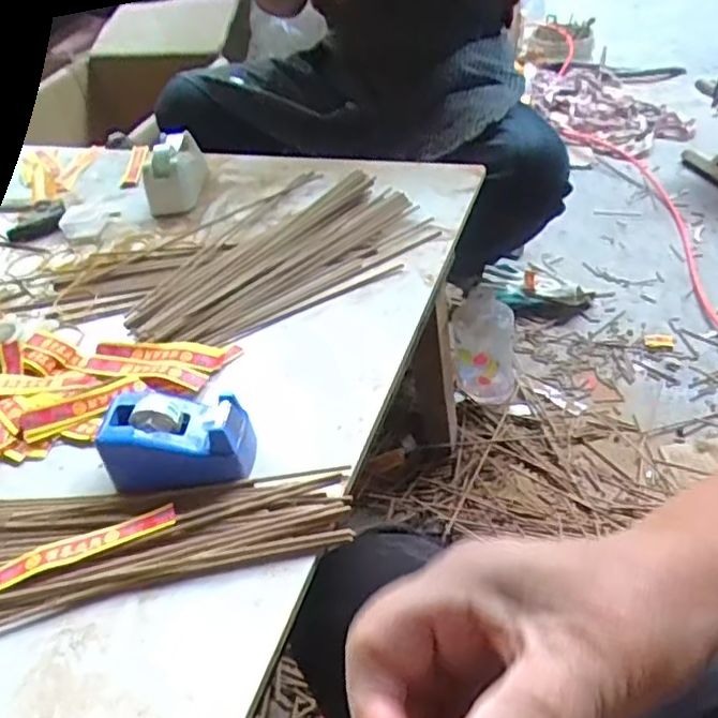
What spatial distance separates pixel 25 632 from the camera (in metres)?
0.41

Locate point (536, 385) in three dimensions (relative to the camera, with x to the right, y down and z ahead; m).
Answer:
(0.289, 0.043, 1.097)

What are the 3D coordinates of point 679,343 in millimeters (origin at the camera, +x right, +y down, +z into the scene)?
(531, -26, 1115)

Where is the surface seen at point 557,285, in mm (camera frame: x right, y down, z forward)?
(364, -134, 1234)

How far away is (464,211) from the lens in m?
0.71

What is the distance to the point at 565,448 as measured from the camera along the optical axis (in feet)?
3.27

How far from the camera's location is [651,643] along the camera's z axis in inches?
7.06

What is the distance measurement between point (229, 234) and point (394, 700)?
618 millimetres

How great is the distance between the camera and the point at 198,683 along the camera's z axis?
0.37 metres

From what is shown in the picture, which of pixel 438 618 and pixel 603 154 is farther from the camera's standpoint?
pixel 603 154

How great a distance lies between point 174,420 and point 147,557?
3.61 inches

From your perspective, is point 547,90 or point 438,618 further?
point 547,90

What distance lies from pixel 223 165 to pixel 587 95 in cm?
135.9

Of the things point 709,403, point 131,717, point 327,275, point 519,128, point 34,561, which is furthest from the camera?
point 709,403

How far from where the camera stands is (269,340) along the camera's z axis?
601 millimetres

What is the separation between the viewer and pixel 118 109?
1298mm

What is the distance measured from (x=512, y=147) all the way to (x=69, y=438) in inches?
24.61

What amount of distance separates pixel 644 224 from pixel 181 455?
1216mm

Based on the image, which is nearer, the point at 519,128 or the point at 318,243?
the point at 318,243

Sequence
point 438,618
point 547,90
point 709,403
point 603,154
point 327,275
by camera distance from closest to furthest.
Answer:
point 438,618
point 327,275
point 709,403
point 603,154
point 547,90

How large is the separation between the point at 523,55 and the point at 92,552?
2200 millimetres

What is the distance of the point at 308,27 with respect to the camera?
1.84 metres

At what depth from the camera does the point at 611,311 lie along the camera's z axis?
120.1 centimetres
